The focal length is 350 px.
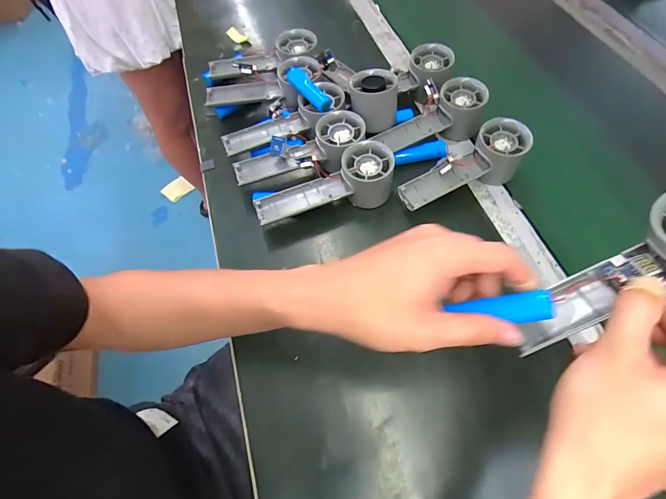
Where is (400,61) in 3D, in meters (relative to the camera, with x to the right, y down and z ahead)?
(0.106, -0.294, 0.516)

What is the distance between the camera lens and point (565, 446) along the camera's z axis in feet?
0.546

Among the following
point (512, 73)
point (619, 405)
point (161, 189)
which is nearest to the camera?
point (619, 405)

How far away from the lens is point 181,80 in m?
0.822

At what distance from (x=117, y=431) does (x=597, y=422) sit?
36.6 cm

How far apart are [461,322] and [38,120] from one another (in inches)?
78.15

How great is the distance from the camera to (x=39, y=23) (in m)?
1.803

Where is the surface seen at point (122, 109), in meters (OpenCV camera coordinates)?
(-0.903, -0.613, 1.545)

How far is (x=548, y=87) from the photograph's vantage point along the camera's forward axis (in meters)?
1.099

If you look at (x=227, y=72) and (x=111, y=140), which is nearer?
(x=227, y=72)

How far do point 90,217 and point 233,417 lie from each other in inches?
51.83

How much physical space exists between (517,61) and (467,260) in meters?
1.235

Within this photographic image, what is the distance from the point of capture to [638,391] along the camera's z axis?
0.160m

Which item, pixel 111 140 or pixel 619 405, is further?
pixel 111 140

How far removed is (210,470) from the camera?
1.505 feet

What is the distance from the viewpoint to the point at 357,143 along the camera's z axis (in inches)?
15.12

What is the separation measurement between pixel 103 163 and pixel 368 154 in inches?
60.12

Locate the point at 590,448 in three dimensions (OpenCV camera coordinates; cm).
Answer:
(12.1, 9.3, 16.0)

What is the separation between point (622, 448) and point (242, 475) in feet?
1.421

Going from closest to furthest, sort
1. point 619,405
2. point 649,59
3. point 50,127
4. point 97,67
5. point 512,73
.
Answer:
point 619,405
point 649,59
point 97,67
point 512,73
point 50,127

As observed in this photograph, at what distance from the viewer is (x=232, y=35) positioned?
577 mm

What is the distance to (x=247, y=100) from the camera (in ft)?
1.542
